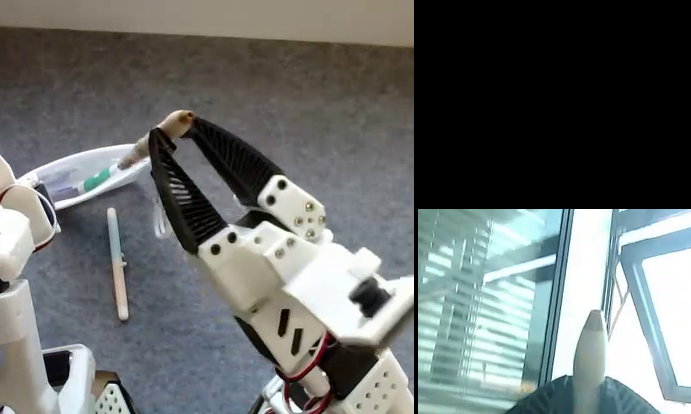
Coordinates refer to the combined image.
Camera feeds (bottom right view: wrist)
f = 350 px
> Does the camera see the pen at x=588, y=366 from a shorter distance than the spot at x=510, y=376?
yes
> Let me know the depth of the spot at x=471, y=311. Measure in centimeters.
approx. 77.1 centimeters
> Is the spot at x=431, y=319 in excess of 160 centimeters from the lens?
no
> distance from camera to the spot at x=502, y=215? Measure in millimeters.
approx. 801 millimeters
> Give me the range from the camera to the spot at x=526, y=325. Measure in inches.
approx. 32.9 inches
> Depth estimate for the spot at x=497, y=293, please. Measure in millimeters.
approx. 805 millimeters
